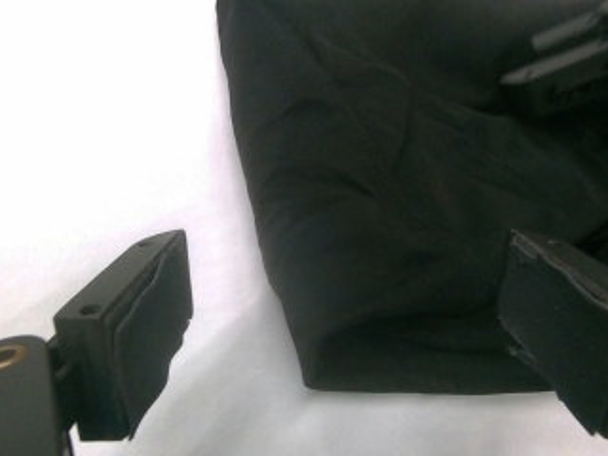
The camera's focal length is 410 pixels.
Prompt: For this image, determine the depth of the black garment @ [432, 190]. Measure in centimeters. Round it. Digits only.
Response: 18

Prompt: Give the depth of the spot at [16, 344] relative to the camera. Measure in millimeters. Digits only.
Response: 64

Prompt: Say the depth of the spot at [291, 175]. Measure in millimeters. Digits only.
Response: 167

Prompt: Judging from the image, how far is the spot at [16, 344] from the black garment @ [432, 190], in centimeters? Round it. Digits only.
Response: 16

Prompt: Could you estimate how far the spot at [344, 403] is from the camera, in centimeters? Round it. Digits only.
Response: 12

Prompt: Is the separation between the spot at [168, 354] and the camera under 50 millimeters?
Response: nope

